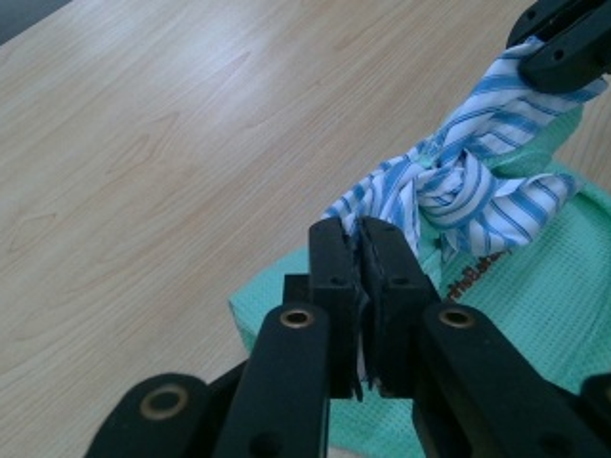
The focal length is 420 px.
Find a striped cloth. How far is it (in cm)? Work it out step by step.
Location: (487, 212)
Opposite edges: (443, 126), (537, 231)
Size in the image = √((537 − 443)² + (231 − 126)²) = 141 px
Real size ≈ 4.8 cm
Distance = focal length × real size / size in the image = 420 × 4.8 / 141 = 14.3 cm
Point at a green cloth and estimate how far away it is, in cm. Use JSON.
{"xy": [558, 291], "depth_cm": 18.7}
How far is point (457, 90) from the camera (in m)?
0.26
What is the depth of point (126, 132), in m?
0.27
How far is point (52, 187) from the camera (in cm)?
25.4
